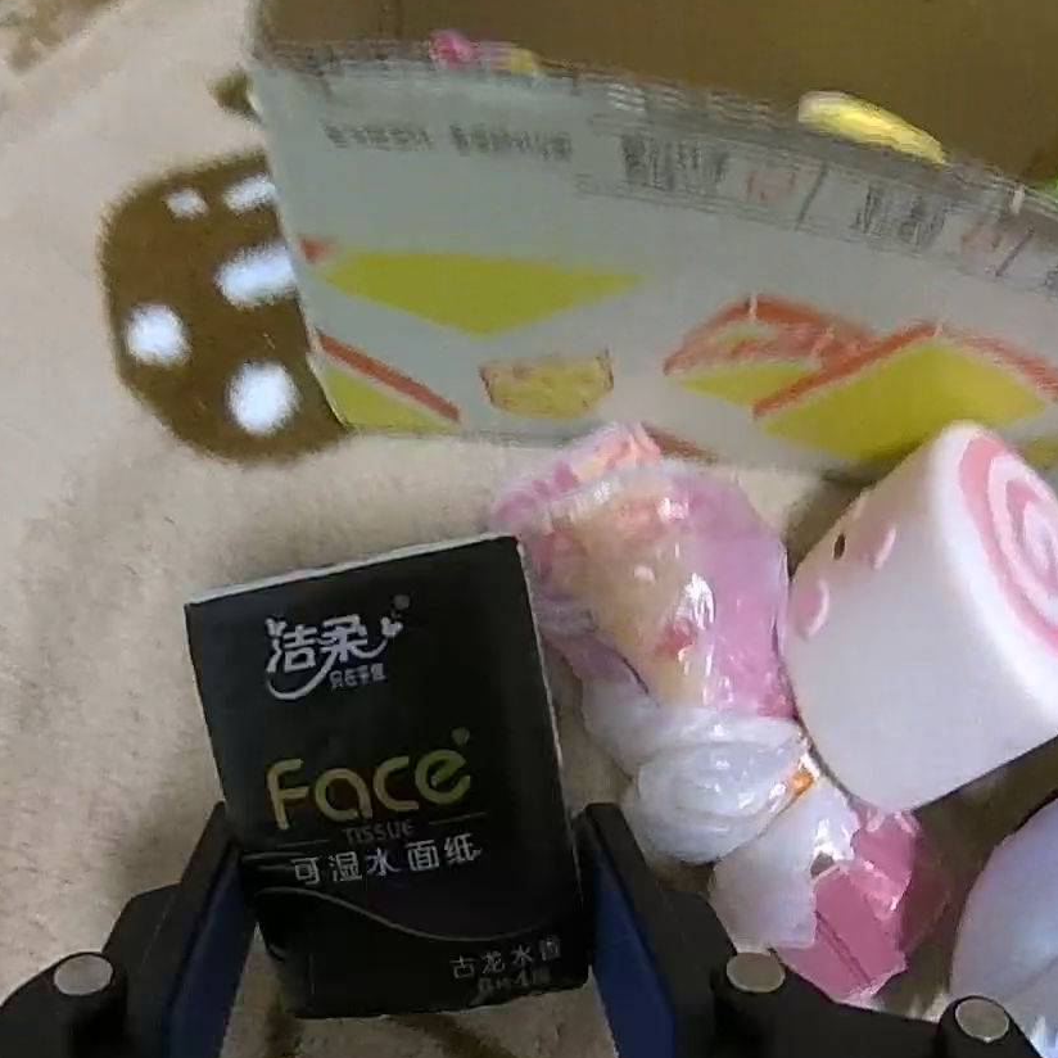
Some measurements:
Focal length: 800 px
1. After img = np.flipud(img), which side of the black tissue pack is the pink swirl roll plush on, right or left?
Right.
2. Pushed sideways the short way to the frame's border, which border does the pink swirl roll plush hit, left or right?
Right.
